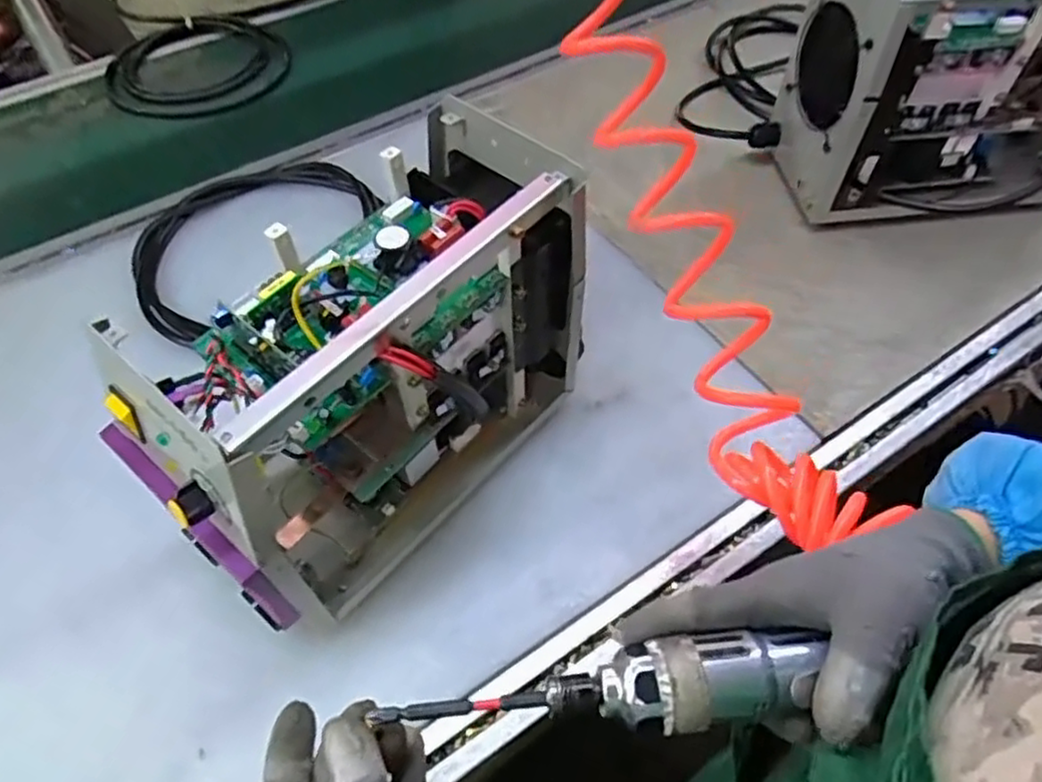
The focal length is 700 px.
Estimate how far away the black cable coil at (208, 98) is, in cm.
94.1
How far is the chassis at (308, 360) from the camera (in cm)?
50.3
